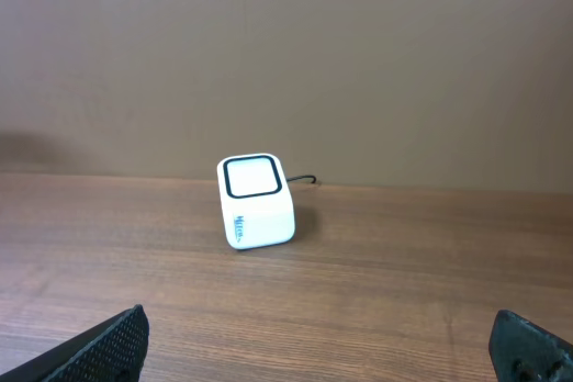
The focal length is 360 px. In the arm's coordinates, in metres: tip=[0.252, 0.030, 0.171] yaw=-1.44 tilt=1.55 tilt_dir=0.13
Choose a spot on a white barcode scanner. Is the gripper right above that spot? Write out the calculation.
White barcode scanner: pixel (255, 193)
Going straight down, the gripper lands: below the image
Error right in the image: about -0.086 m
Error up in the image: about 0.346 m
Image right, in the arm's axes = (cos(yaw), sin(yaw)) = (cos(-1.44), sin(-1.44)) = (0.130, -0.991)
Image up, in the arm's axes = (-sin(yaw), cos(yaw)) = (0.991, 0.130)
Move = error right * image right + error up * image up = -0.086 * (0.130, -0.991) + 0.346 * (0.991, 0.130) = (0.332, 0.130) m
Target = tip + move = (0.252, 0.030) + (0.332, 0.130) = (0.584, 0.160) m
Distance to move = sqrt(0.332^2 + 0.130^2) = 0.357 m
Lined up (within 0.02 m)? 0.357 >= 0.02, so no
